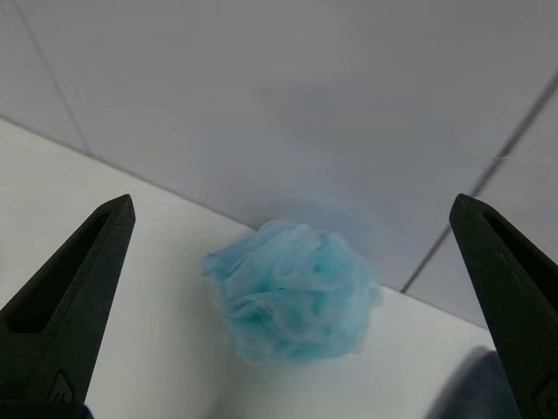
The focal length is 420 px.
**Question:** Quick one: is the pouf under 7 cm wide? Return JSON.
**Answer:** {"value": false}

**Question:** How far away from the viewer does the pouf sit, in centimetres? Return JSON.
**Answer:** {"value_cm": 35.0}

